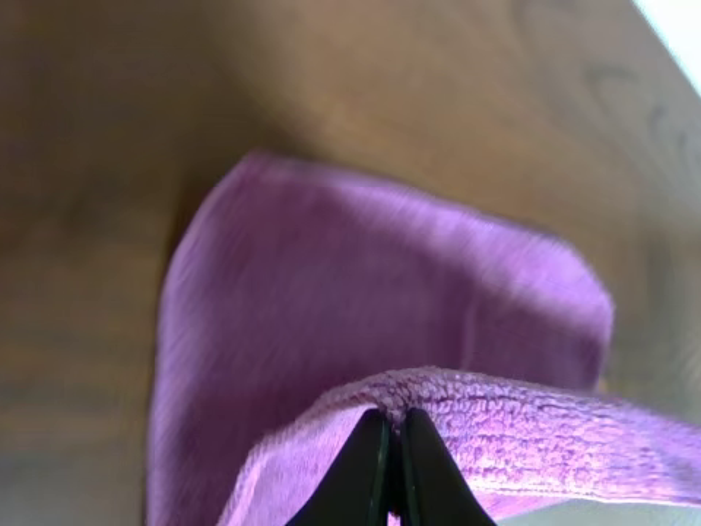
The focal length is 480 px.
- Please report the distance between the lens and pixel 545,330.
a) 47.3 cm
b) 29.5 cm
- b
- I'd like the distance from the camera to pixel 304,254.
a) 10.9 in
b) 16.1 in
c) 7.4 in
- c
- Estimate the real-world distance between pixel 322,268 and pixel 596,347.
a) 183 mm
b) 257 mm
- b
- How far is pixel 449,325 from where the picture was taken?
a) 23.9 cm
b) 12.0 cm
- a
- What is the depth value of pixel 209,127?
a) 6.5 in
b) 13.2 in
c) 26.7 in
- a
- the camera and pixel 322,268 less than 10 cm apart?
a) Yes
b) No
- b
